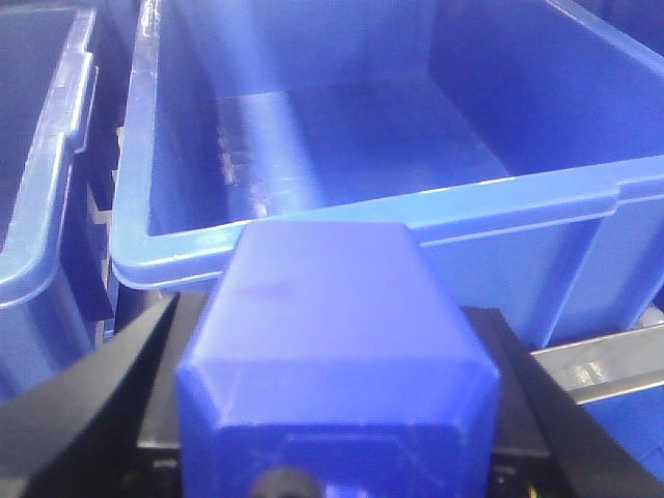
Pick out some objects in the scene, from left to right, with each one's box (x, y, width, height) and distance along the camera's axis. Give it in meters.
- blue plastic bin: [0, 4, 120, 398]; 0.289 m
- blue plastic bin: [111, 0, 553, 348]; 0.501 m

